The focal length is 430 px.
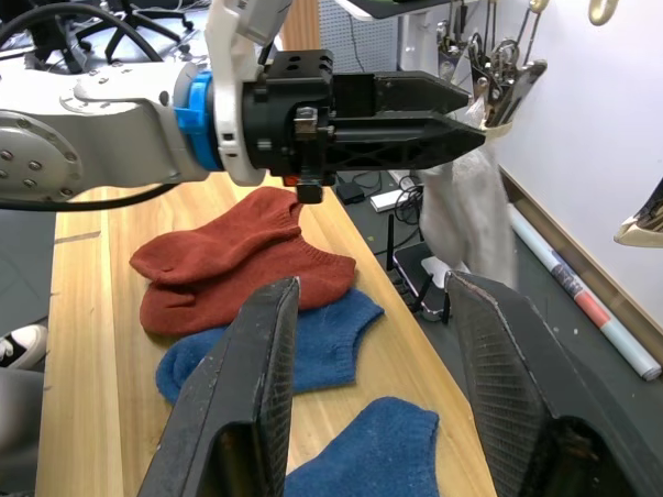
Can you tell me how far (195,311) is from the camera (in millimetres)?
367

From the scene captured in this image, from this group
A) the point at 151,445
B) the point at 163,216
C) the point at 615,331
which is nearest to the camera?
the point at 151,445

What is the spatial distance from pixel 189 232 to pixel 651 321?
3.612 feet

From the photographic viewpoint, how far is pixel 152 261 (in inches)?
15.74

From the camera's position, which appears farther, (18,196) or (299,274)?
(299,274)

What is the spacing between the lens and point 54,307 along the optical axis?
1.293ft

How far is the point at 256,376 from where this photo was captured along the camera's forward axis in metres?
0.066

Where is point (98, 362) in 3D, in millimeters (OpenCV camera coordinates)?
(-194, 94, 357)

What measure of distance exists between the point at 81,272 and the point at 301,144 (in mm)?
327

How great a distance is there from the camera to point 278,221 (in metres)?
0.439

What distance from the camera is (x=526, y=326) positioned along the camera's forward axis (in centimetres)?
7.1

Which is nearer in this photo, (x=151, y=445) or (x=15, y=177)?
(x=15, y=177)

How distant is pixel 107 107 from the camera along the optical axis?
201 mm

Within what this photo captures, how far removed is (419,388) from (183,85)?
0.262 meters

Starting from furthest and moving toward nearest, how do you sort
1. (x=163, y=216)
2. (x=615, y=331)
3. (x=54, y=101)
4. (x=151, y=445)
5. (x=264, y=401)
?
1. (x=615, y=331)
2. (x=163, y=216)
3. (x=151, y=445)
4. (x=54, y=101)
5. (x=264, y=401)

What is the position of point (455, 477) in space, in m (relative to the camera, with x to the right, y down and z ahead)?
(0.082, 0.151, 0.282)

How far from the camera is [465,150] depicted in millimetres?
206

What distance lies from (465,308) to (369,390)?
25.4 cm

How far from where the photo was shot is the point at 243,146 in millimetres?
212

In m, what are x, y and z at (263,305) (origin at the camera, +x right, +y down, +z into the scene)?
(-0.013, 0.011, 0.083)

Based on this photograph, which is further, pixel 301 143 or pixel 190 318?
pixel 190 318

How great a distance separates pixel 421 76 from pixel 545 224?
3.828 feet
